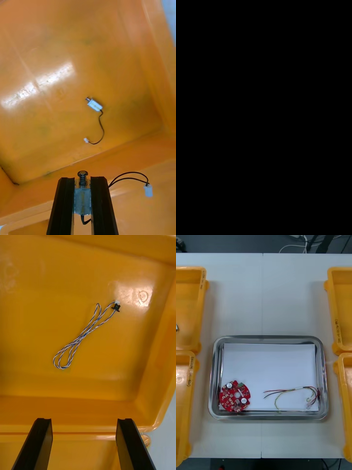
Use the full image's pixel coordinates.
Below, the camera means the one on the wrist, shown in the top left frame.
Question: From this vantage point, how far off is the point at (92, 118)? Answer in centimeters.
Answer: 23.4 centimeters

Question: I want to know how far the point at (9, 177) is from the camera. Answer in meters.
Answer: 0.284 meters

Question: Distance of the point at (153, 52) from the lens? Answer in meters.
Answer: 0.150 meters

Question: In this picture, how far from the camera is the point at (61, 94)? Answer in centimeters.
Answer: 22.6 centimeters

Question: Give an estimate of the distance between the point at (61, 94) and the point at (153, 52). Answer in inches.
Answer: 5.4 inches

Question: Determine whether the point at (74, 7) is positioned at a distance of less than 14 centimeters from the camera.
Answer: nope

